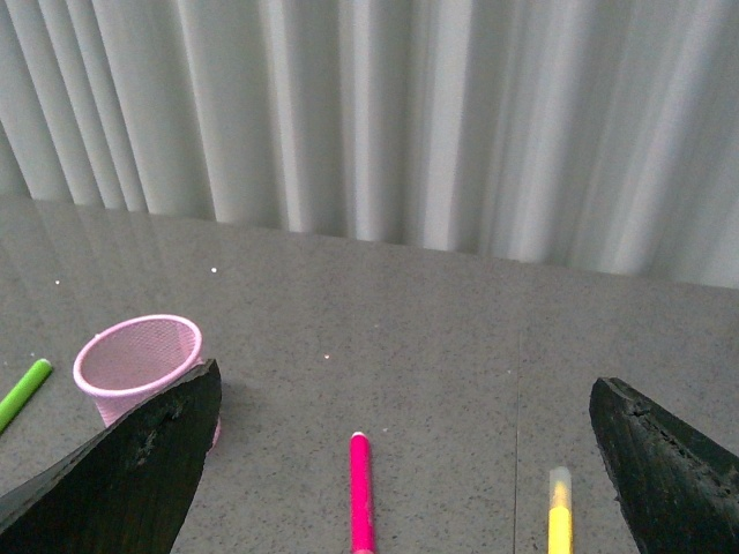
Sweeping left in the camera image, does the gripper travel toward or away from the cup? toward
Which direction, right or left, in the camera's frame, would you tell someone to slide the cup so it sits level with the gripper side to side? right
